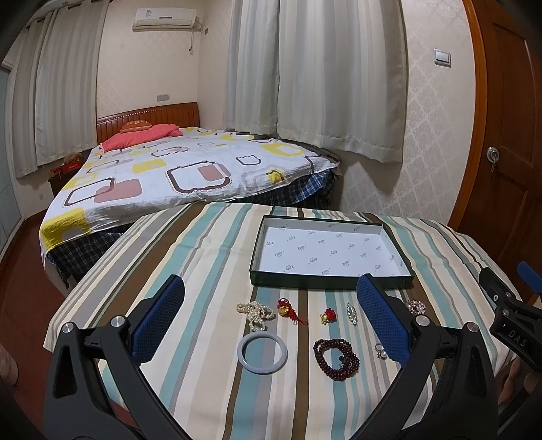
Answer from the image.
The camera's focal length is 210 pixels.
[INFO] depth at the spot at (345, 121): 39 inches.
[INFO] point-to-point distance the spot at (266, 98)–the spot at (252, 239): 48 inches.
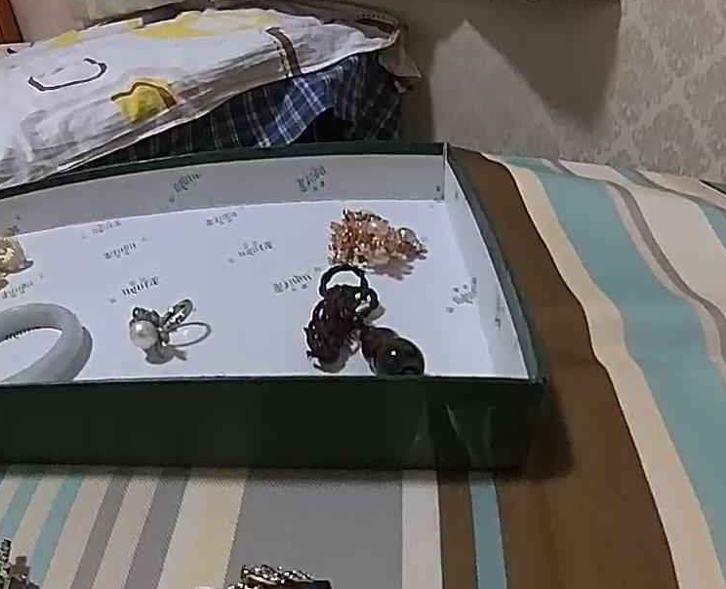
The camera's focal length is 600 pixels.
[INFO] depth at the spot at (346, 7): 40 inches.
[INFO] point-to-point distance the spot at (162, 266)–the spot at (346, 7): 35 inches.
